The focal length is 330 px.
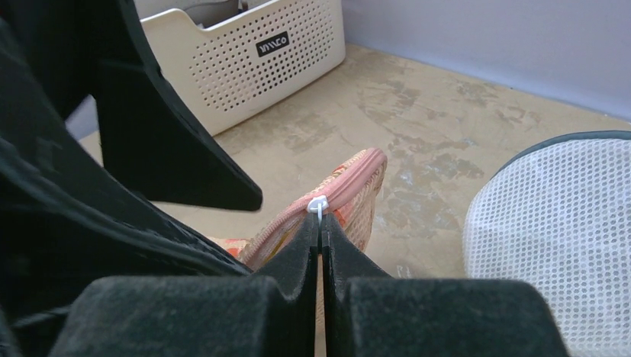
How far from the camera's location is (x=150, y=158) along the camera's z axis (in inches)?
5.99

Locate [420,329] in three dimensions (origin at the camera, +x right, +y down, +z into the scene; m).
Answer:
(0.010, 0.014, 0.030)

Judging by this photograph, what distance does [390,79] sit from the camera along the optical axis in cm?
56.4

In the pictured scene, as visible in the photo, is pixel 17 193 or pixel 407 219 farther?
pixel 407 219

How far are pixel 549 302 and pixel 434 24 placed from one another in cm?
48.4

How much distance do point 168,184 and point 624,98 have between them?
21.24 inches

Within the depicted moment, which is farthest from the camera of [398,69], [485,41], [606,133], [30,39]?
[398,69]

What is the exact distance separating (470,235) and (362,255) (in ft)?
0.702

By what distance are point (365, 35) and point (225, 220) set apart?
0.488m

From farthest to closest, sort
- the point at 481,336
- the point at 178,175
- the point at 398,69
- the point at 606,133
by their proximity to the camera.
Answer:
the point at 398,69 > the point at 606,133 > the point at 178,175 > the point at 481,336

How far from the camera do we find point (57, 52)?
111 millimetres

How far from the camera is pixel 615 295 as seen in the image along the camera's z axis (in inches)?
7.60

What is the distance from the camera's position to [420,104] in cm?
50.2

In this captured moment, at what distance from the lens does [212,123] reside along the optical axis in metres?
0.519

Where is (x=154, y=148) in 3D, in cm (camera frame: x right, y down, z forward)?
(-7.2, -1.3, 15.0)

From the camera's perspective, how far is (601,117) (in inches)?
16.20

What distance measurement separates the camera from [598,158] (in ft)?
0.747

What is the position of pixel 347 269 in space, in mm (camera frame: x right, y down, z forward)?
(8, 23, 83)

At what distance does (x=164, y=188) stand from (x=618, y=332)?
0.262 meters

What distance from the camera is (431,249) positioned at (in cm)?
33.0

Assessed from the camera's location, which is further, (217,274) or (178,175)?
(178,175)

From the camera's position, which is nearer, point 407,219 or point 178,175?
point 178,175
